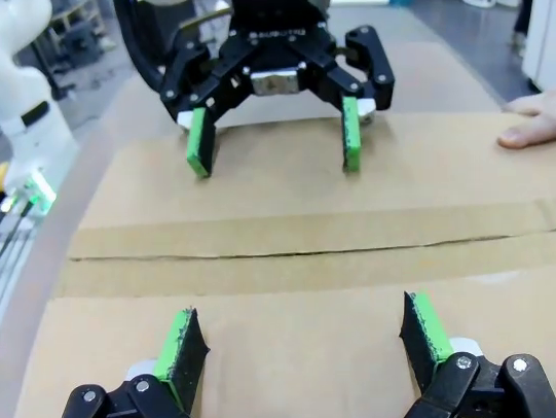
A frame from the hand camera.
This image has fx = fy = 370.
How far off is the surface at (x=492, y=354) from the surface at (x=140, y=255)? (in cm) Just about 16.6 cm.
depth from camera for the surface at (x=140, y=255)
(in cm) Depth: 17.8 cm.
The surface at (x=273, y=206) is less than 10 cm from camera, true? Write 1 for yes and 0 for no. 0
Depth to the surface at (x=529, y=138), please. (in cm) It's 22.3 cm away.
What distance separates the surface at (x=152, y=237) from the surface at (x=273, y=206)? (in cm) The distance is about 6.5 cm.
How far is the surface at (x=407, y=250) from me, looking through this camera? (in cm) It's about 16.5 cm away.
the surface at (x=492, y=354) further than 23 cm from cam
Write 1 for yes and 0 for no. 0
i need the depth for the surface at (x=256, y=382)
(in cm) The camera is 12.8 cm from the surface at (x=256, y=382).
